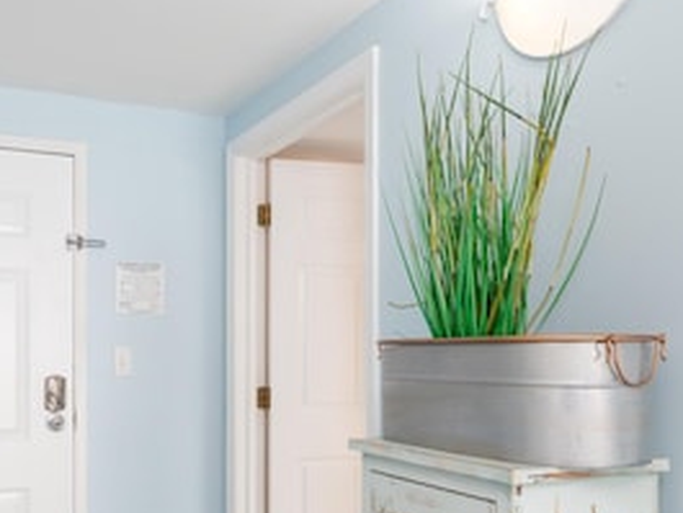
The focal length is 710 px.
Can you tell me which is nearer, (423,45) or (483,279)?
(483,279)

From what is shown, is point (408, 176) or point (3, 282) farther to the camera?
point (3, 282)

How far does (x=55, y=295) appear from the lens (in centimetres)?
254

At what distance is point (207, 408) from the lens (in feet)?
9.29

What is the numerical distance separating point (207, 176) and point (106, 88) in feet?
1.75

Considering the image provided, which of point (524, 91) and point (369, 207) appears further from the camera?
point (369, 207)

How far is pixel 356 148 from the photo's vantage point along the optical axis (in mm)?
3400

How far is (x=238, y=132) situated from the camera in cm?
291

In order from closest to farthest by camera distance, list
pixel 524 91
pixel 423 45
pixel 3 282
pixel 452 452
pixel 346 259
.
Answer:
pixel 452 452 < pixel 524 91 < pixel 423 45 < pixel 3 282 < pixel 346 259

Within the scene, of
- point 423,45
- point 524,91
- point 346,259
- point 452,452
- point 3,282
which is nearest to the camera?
point 452,452

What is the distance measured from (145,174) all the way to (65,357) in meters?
0.80

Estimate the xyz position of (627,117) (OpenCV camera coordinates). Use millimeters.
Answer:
(511, -244, 1482)

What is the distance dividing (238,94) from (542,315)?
1668 mm

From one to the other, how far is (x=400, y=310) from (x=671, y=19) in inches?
36.0

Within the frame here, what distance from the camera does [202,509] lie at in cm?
276

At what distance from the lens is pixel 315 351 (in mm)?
2935

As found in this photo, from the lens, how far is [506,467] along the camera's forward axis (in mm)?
1140

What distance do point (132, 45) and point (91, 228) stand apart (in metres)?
0.72

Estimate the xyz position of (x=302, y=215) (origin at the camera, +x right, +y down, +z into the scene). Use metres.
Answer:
(-0.18, -0.16, 2.99)

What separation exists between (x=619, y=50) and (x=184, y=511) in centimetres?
217

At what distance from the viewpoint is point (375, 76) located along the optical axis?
2173 mm

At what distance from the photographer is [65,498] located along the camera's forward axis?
96.6 inches

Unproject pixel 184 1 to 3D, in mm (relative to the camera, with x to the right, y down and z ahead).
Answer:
(-462, -715, 2096)
